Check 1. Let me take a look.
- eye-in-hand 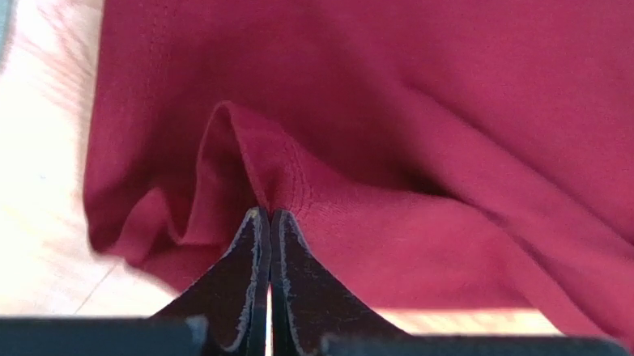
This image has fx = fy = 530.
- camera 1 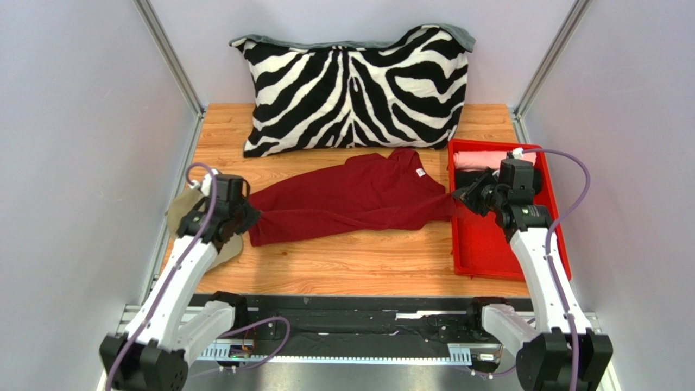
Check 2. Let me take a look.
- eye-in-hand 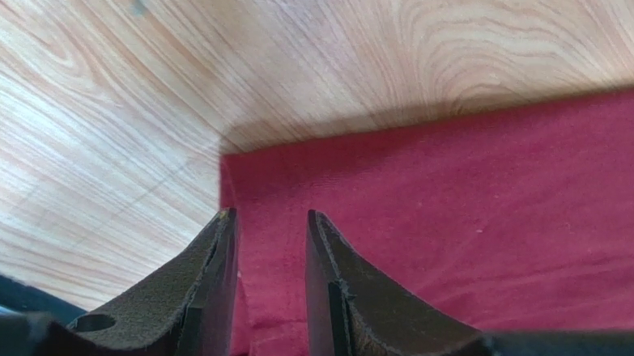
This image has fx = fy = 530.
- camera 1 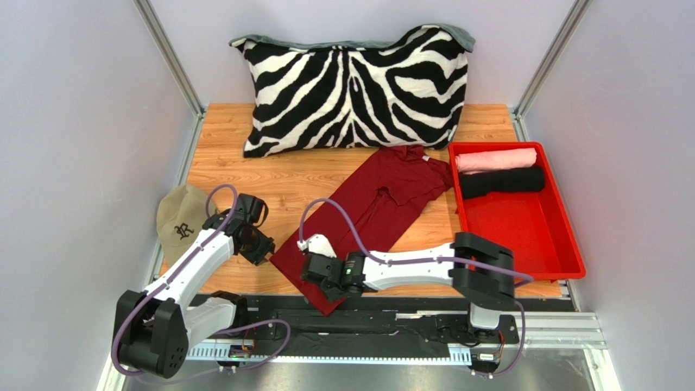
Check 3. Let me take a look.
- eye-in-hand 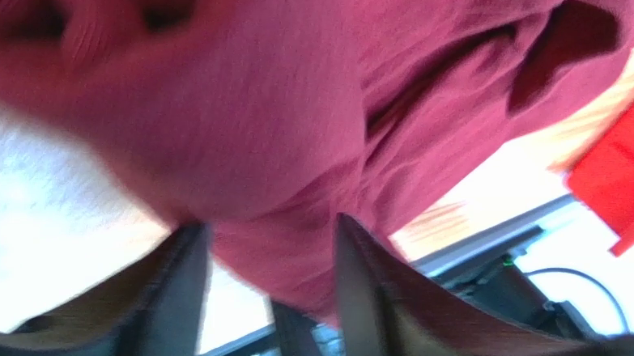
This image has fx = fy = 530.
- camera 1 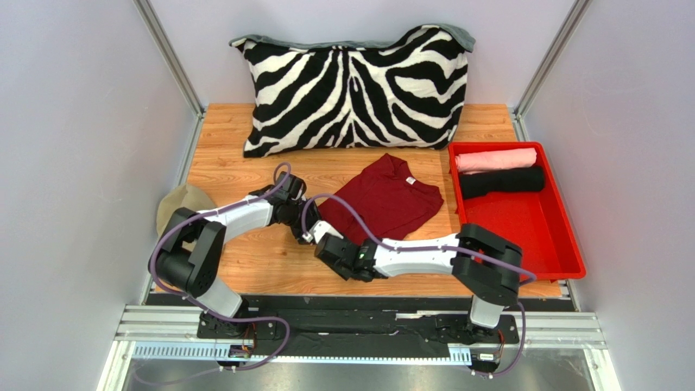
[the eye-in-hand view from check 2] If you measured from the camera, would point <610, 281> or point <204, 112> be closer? point <204, 112>
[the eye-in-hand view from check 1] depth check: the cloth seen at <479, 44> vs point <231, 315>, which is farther the cloth seen at <479, 44>
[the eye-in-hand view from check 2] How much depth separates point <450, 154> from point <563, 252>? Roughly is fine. about 0.06 metres
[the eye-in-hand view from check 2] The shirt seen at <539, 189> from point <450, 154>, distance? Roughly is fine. about 0.05 metres
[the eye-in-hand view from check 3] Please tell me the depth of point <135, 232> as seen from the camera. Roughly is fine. about 0.16 metres
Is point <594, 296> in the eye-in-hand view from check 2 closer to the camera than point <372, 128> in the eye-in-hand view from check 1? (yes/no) no
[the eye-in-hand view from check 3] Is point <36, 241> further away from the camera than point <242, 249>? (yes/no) no
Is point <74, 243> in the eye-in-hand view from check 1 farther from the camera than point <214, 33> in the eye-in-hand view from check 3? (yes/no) yes
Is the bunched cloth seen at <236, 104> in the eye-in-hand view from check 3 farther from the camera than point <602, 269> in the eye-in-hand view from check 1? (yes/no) no
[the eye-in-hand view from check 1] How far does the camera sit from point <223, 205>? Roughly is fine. about 0.22 metres
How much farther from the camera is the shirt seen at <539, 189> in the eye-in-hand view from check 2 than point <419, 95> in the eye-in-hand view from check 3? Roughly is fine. 0.04 metres
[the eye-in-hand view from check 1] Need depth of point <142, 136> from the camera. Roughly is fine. about 0.21 metres
